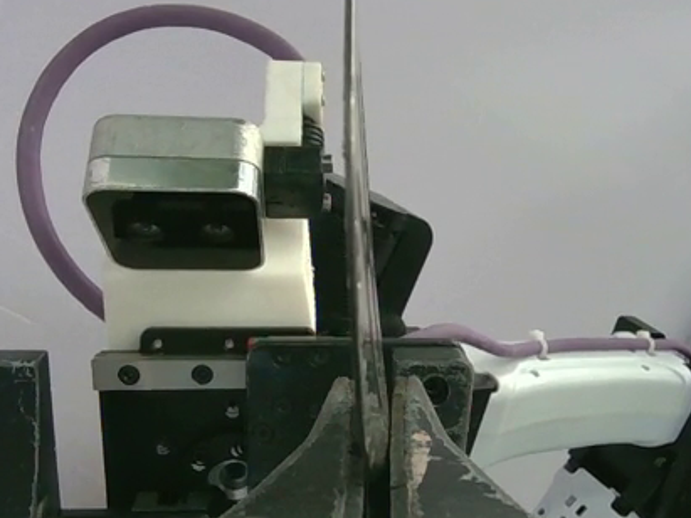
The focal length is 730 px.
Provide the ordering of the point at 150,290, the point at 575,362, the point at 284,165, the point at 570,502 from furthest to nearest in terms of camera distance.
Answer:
the point at 570,502 > the point at 575,362 > the point at 150,290 > the point at 284,165

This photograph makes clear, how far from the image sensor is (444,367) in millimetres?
196

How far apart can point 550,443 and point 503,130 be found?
1.329 feet

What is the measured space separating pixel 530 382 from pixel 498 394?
0.03 metres

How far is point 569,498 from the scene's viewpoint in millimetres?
516

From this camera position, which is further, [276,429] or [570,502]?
[570,502]

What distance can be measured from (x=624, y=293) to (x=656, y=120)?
0.18m

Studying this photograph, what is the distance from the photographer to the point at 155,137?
18.7 cm

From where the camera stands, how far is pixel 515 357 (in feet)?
1.28

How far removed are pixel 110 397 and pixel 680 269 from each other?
703 millimetres

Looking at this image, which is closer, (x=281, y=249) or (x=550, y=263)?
(x=281, y=249)

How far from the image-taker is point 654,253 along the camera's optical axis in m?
0.76

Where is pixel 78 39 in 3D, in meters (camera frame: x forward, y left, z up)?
(0.670, 0.236, 0.193)

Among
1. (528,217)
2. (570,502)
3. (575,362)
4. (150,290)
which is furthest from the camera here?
(528,217)

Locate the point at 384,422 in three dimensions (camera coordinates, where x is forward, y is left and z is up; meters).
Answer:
(0.116, -0.006, -0.026)

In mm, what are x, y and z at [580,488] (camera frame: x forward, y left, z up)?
(508, -171, -166)

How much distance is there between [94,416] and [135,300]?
574 millimetres

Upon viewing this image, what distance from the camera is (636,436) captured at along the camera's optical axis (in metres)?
0.43

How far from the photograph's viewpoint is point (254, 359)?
20.0 cm

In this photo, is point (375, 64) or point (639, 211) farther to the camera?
point (639, 211)

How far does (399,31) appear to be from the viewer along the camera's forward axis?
700 millimetres

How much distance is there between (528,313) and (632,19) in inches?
12.32

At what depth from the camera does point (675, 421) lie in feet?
1.42
